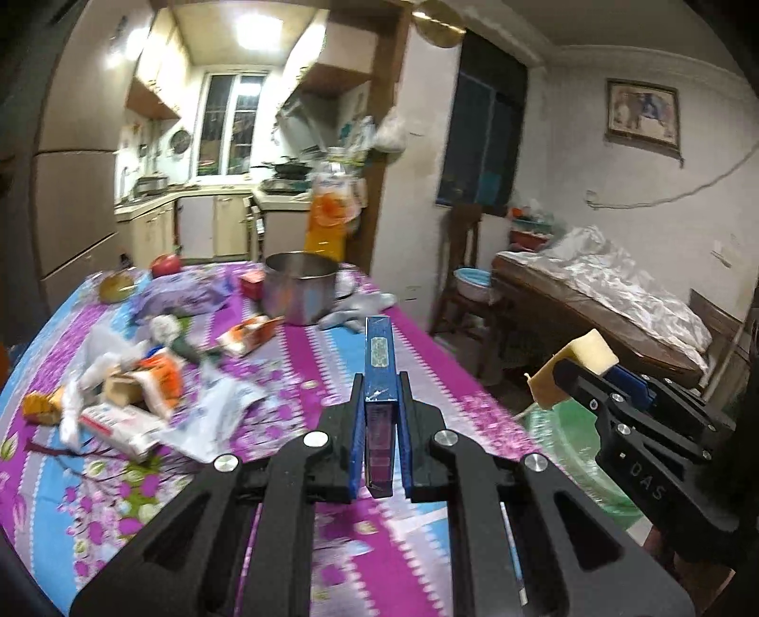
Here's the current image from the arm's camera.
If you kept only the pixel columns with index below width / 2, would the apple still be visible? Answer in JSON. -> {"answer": "yes"}
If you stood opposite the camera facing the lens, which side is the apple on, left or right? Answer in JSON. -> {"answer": "right"}
